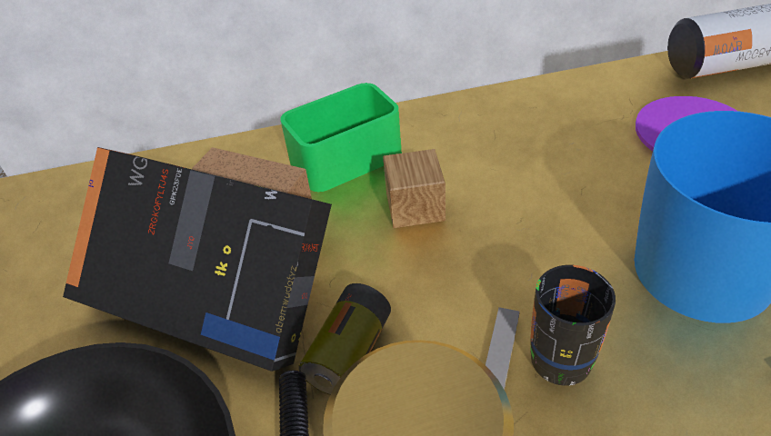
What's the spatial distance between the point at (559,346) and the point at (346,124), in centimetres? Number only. 28.4
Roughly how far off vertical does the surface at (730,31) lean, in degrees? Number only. 52
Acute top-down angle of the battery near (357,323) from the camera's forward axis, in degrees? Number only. 27
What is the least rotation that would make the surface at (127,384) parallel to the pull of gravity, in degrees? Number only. 45
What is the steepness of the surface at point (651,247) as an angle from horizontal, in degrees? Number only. 85
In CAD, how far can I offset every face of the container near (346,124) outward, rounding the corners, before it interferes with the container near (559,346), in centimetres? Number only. 19.8
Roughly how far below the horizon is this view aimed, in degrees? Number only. 44
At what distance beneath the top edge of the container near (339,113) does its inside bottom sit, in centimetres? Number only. 4.2
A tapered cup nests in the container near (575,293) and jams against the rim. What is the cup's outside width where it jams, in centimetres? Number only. 3.8
